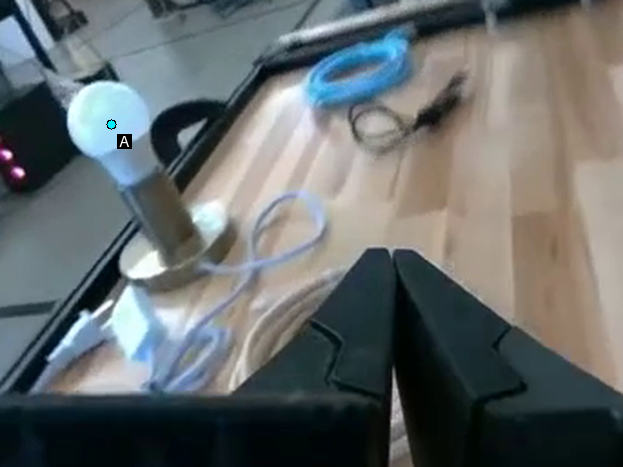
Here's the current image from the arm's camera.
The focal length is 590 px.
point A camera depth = 423 mm
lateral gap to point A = left by 177 mm
